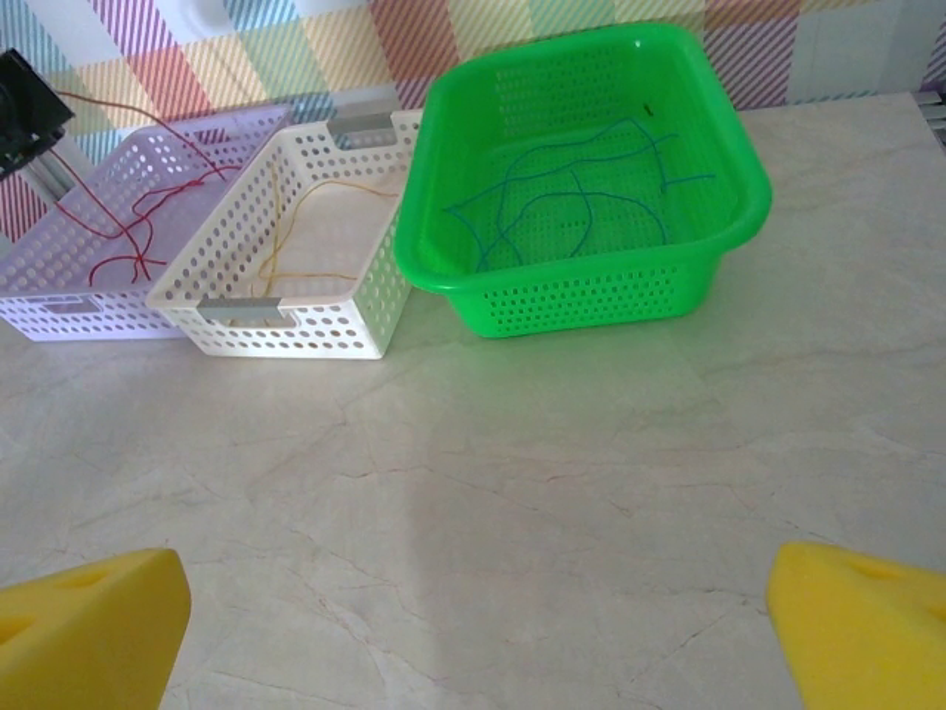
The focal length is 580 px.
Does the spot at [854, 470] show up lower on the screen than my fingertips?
No.
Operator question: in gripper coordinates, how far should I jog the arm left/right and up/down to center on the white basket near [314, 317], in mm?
Move 125 mm left and 105 mm down.
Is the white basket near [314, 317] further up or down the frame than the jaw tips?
In the frame, the white basket near [314, 317] appears further up.
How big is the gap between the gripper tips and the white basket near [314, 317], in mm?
Around 400 mm to the white basket near [314, 317].
